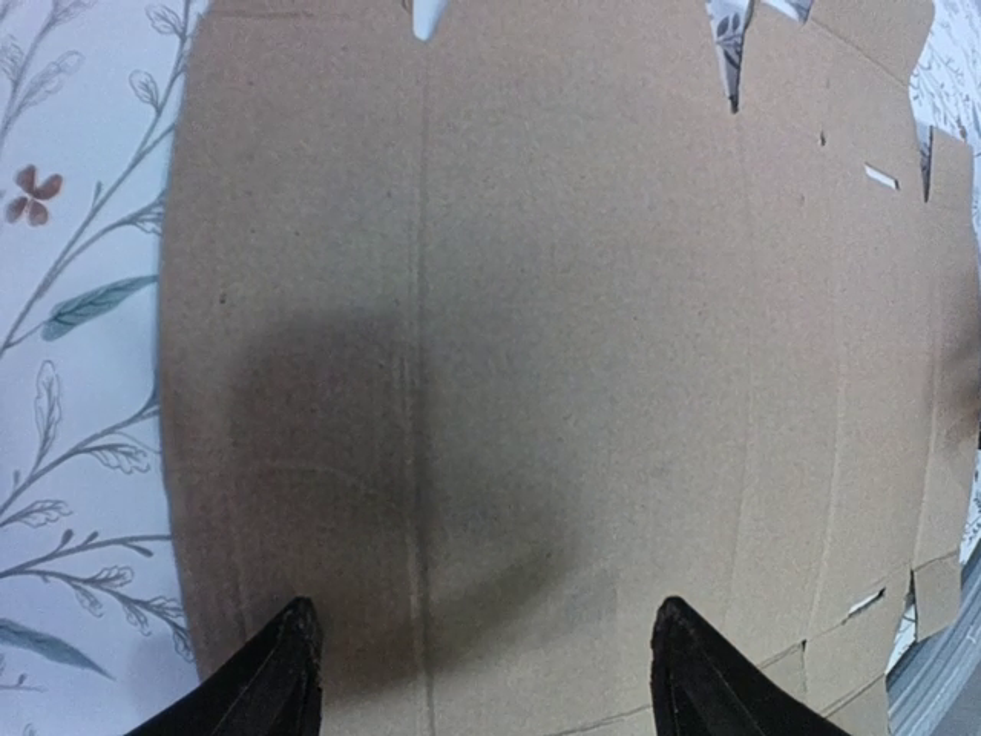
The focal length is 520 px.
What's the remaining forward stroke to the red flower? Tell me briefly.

Around 2 cm forward.

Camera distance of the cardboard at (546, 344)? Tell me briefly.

Around 11 cm.

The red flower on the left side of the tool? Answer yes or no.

yes

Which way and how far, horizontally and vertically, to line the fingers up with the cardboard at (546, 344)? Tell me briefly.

Slide 1 cm right and 4 cm up.

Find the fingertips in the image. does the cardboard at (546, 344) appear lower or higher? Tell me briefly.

In the image, the cardboard at (546, 344) appears higher than the fingertips.

